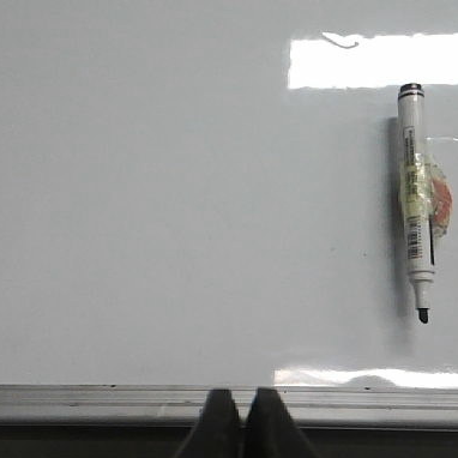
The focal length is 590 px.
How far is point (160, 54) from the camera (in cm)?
36.9
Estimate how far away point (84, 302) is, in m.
0.33
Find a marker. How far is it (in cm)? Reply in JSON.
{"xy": [416, 179], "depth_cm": 32.3}
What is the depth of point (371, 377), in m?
0.32
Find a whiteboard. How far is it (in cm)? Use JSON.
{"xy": [113, 192], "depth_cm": 34.7}
